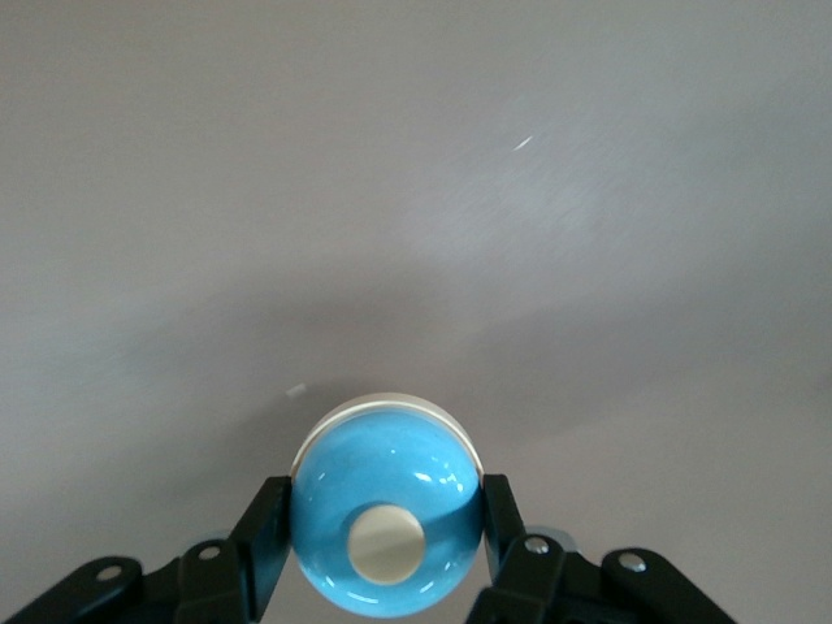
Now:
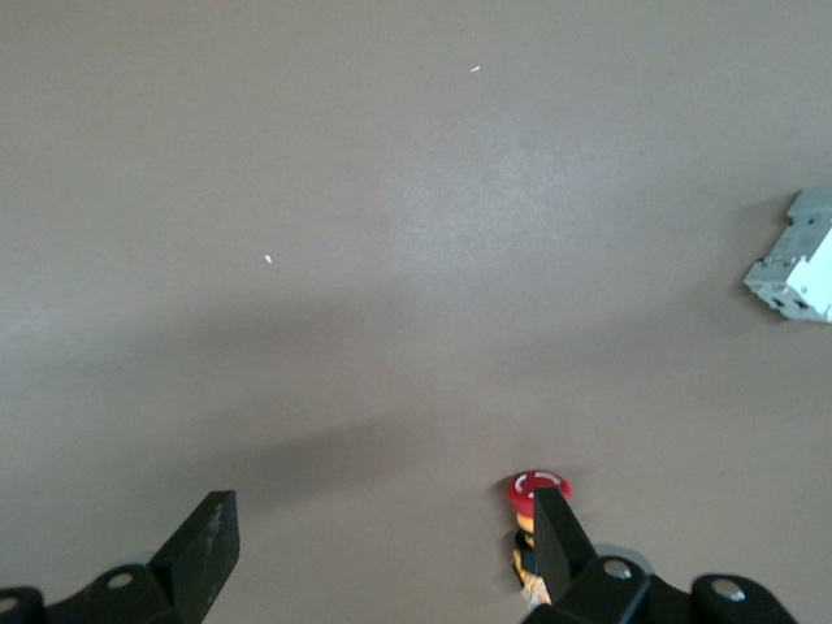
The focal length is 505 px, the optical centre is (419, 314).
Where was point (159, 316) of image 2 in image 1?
[188, 460]
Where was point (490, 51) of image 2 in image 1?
[542, 118]
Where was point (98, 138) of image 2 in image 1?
[105, 272]
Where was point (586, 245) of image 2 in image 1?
[679, 338]
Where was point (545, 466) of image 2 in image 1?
hidden
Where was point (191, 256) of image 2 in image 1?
[216, 392]
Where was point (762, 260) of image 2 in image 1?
out of view
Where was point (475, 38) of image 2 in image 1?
[522, 104]
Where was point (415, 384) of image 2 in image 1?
hidden
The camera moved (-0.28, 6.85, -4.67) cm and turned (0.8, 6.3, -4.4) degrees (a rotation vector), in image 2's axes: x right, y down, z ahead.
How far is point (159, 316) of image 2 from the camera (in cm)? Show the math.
In image 1: (188, 460)
Lens distortion: small
Without the rotation = (188, 460) rotated by (-0.8, -6.3, 4.4) degrees = (104, 455)
Shift in y = 455 − 316 = 139 px
Pixels from centre = 455 − 314 = 141 px
Depth = (focal length × move down − pixels from centre × move ahead) ÷ shift = (505 × 6.85 − 141 × (-4.67)) ÷ 139 = (3459.25 − (-658.47)) ÷ 139 = 4117.72 ÷ 139 = 29.6 cm
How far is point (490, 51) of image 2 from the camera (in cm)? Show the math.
In image 1: (542, 118)
Lens distortion: small
Without the rotation = (542, 118) rotated by (-0.8, -6.3, 4.4) degrees = (498, 138)
Shift in y = 138 − 51 = 87 px
Pixels from centre = 138 − 314 = -176 px
Depth = (focal length × move down − pixels from centre × move ahead) ÷ shift = (505 × 6.85 − (-176) × (-4.67)) ÷ 87 = (3459.25 − 821.92) ÷ 87 = 2637.33 ÷ 87 = 30.3 cm
